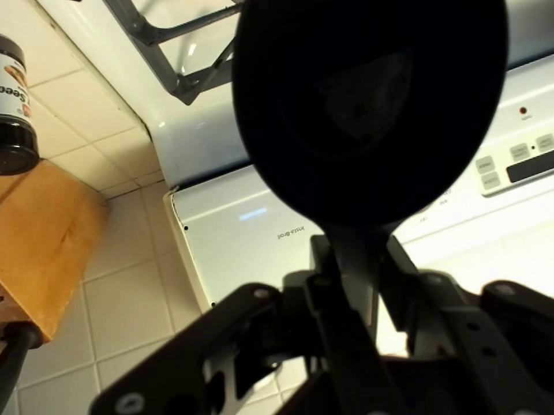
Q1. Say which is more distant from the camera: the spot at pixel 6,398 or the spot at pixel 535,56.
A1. spot at pixel 535,56

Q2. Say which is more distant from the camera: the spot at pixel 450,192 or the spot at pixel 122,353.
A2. spot at pixel 122,353

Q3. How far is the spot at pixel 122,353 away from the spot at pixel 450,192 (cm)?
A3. 44.3

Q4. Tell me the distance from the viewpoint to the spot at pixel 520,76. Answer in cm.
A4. 44.2

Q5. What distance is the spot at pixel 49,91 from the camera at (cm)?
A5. 41.2

